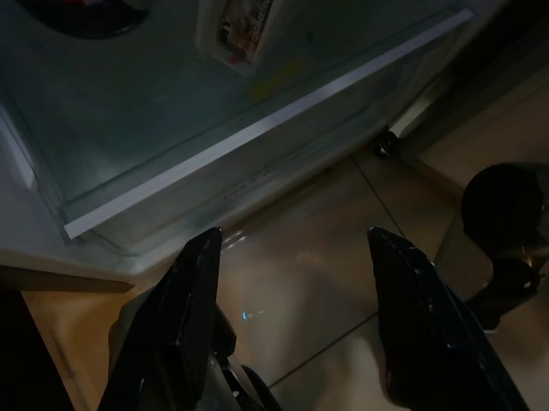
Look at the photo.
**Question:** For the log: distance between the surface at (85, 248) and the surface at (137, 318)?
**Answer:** Looks like 373 millimetres.

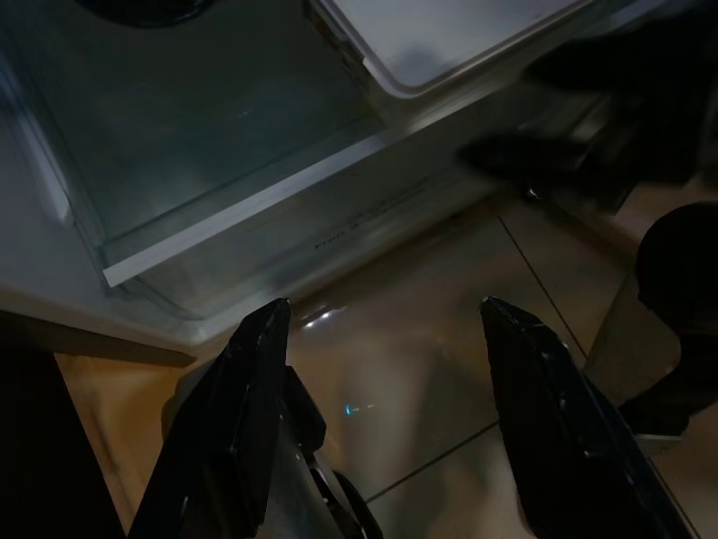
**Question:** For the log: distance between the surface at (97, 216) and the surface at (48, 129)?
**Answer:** Looks like 82 millimetres.

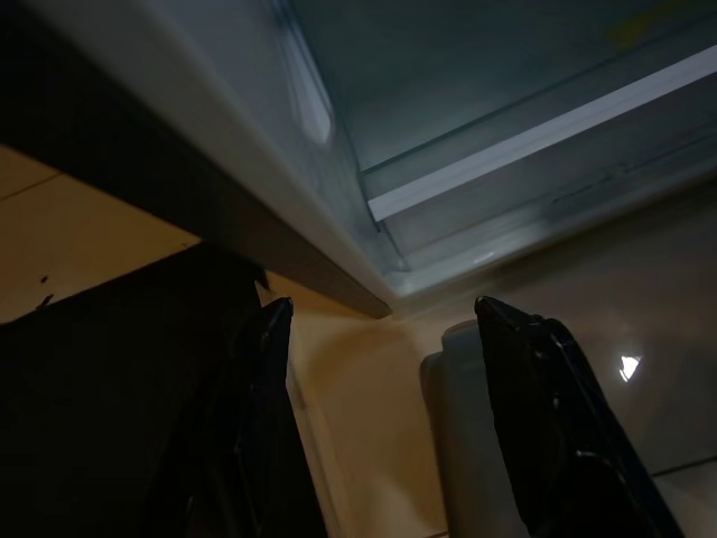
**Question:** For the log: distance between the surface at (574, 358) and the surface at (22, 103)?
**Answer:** Looks like 109 millimetres.

